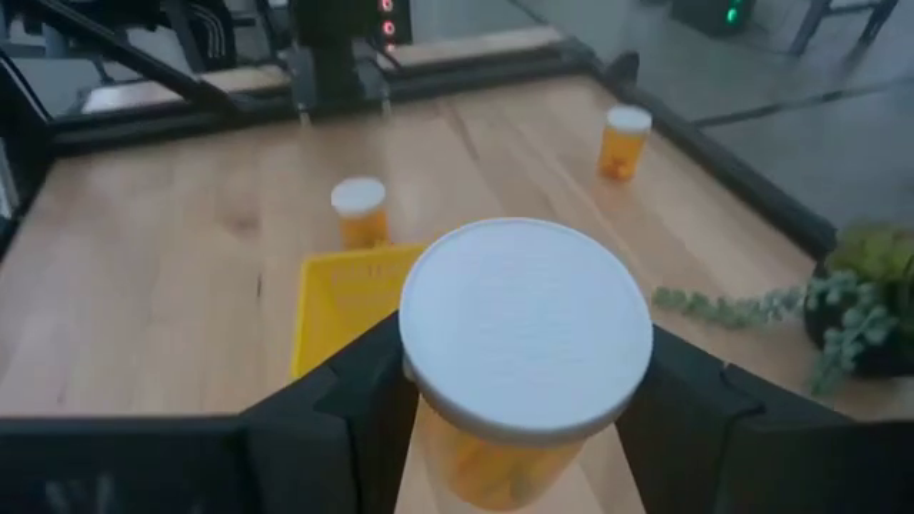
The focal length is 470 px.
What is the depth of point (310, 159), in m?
0.543
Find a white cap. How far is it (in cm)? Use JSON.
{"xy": [527, 336], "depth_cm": 8.1}
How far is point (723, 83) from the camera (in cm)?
272.5
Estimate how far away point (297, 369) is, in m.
0.282
